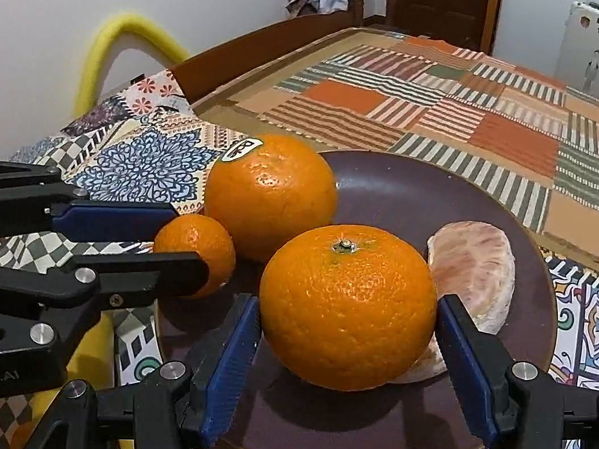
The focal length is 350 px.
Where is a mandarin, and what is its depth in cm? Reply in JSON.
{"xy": [347, 296], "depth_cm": 10.2}
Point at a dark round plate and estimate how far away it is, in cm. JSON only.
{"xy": [391, 433], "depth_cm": 11.5}
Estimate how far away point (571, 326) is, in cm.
16.3
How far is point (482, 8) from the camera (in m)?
2.041
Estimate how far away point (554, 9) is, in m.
1.372
